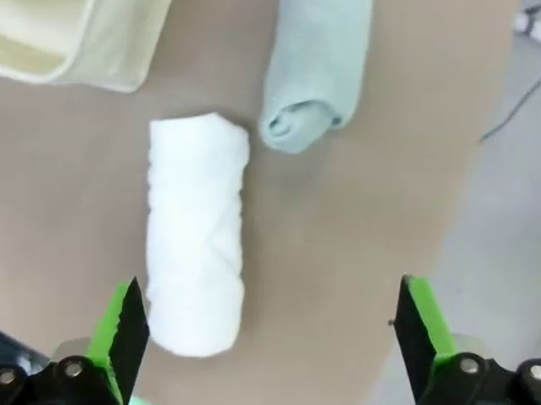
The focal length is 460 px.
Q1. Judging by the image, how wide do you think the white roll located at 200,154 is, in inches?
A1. Something like 3.1 in.

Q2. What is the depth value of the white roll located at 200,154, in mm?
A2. 353 mm, roughly.

